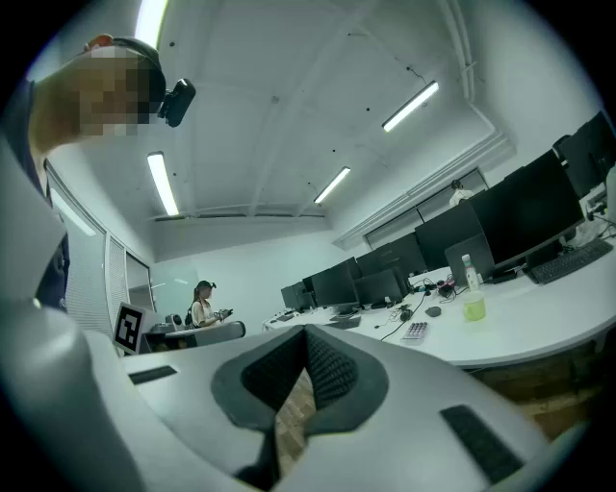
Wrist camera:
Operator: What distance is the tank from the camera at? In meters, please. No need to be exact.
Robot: Not visible.
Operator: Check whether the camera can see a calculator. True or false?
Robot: True.
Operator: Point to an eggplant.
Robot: No eggplant in this image.
